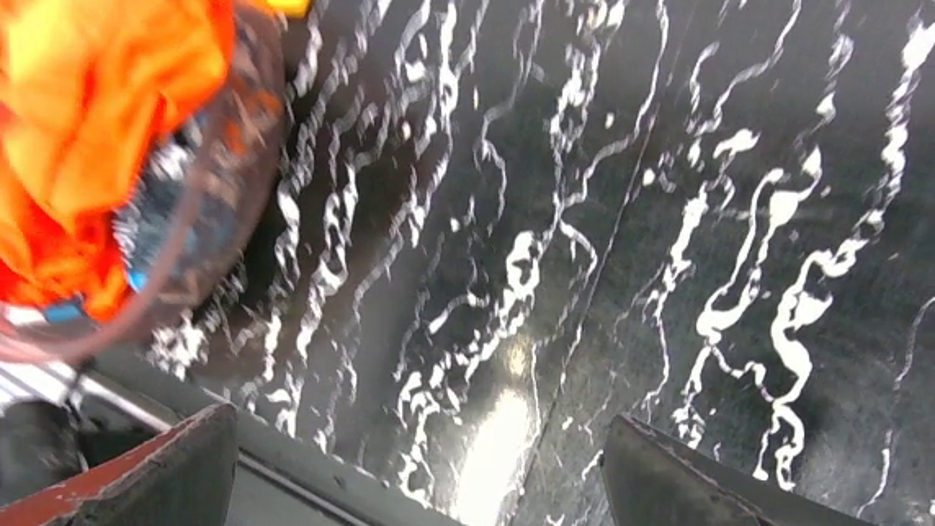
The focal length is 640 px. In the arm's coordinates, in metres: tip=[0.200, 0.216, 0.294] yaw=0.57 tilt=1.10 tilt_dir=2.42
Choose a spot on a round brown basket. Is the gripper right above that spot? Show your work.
Round brown basket: at (236, 216)
Spot straight below the gripper: (639, 435)
Error right in the image ≈ -0.282 m
Error up in the image ≈ 0.173 m
Image right, in the arm's axes = (cos(yaw), sin(yaw)) = (cos(0.57), sin(0.57)) = (0.842, 0.540)
Image up, in the arm's axes = (-sin(yaw), cos(yaw)) = (-0.540, 0.842)
Move = error right × image right + error up × image up = -0.282 × (0.842, 0.540) + 0.173 × (-0.540, 0.842) = (-0.331, -0.007) m
Goal = tip + move = (0.200, 0.216) + (-0.331, -0.007) = (-0.131, 0.209) m
Length of the move = √((-0.331)² + (-0.007)²) = 0.331 m
Lined up (within 0.02 m)? 0.331 ≥ 0.02, so no
